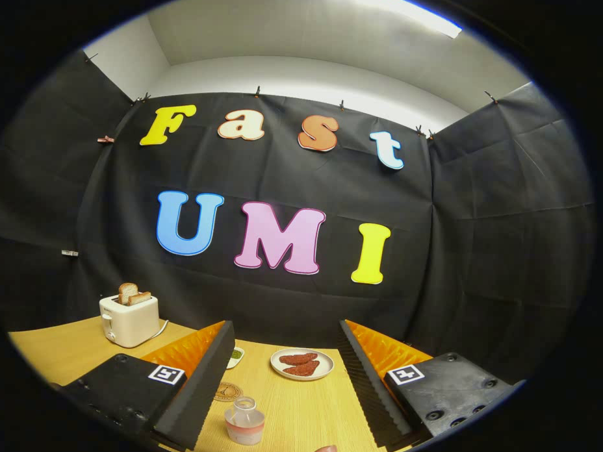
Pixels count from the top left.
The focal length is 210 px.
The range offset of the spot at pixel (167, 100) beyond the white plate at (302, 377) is 531 mm.
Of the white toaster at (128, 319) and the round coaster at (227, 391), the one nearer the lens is the round coaster.
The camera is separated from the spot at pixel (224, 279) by 782 mm.
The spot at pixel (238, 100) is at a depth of 969 mm.
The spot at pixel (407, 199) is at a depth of 920 mm.
